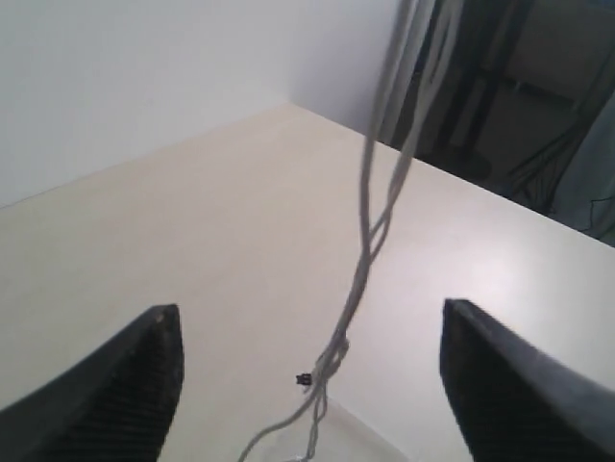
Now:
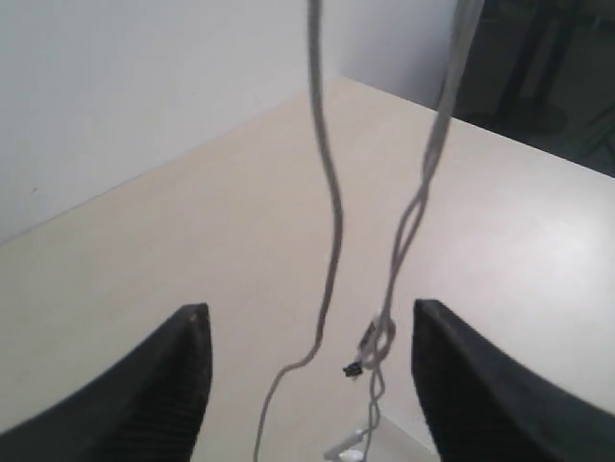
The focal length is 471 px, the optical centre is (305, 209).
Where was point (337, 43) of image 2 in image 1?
[290, 73]
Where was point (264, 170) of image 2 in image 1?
[217, 181]
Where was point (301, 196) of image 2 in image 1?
[252, 206]
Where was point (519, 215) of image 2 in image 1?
[447, 234]
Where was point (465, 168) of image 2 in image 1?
[402, 192]
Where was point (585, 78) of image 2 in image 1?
[507, 132]
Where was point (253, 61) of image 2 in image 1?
[212, 78]
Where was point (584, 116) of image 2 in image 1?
[506, 166]
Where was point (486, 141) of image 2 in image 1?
[421, 170]
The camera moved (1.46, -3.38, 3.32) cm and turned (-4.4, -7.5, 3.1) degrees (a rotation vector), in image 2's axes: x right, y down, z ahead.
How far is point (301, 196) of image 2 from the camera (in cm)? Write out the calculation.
In image 1: (252, 206)
Lens distortion: small
Corrected for the turn = (252, 206) rotated by (4.4, 7.5, -3.1) degrees = (313, 171)
Shift in y = 171 - 196 = -25 px
Pixels from centre = 171 - 209 = -38 px
Depth = (focal length * move down - pixels from centre * move ahead) / shift = (471 * (-3.38) - (-38) * 3.32) / (-25) = (-1591.98 - (-126.16)) / (-25) = -1465.82 / (-25) = 58.6 cm
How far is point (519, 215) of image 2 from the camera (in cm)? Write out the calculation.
In image 1: (447, 234)
Lens distortion: small
Corrected for the turn = (447, 234) rotated by (4.4, 7.5, -3.1) degrees = (518, 188)
Shift in y = 188 - 215 = -27 px
Pixels from centre = 188 - 209 = -21 px
Depth = (focal length * move down - pixels from centre * move ahead) / shift = (471 * (-3.38) - (-21) * 3.32) / (-27) = (-1591.98 - (-69.72)) / (-27) = -1522.26 / (-27) = 56.4 cm
